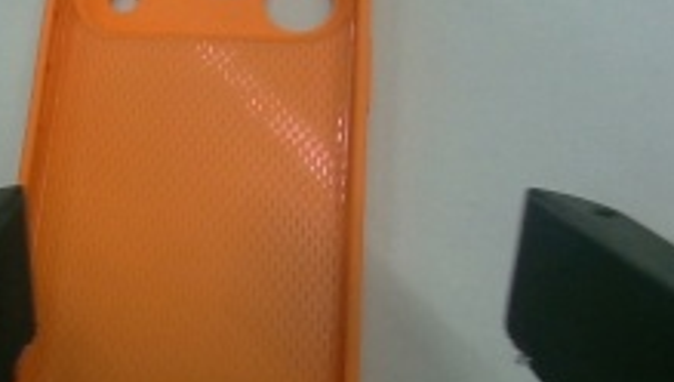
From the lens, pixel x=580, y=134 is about 16.2cm away.
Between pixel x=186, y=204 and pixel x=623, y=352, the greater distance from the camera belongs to pixel x=186, y=204.
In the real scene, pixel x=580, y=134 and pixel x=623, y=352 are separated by 8.8cm, point to point.
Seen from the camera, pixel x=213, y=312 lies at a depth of 14.3cm.
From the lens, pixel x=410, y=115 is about 16.0cm away.
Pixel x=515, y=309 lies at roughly 10.2cm from the camera.
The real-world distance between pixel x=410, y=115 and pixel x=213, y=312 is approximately 6.4cm.
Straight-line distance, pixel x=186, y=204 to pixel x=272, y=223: 2.0cm.
